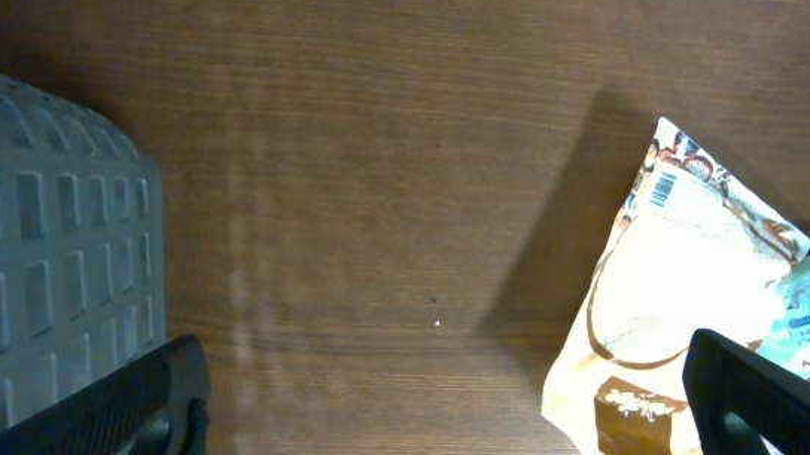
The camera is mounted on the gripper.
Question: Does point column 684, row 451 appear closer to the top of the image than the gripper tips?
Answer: no

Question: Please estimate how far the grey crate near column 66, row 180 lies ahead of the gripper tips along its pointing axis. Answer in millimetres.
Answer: 122

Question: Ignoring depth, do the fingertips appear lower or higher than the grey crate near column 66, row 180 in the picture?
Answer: lower

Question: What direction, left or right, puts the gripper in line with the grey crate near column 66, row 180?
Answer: left

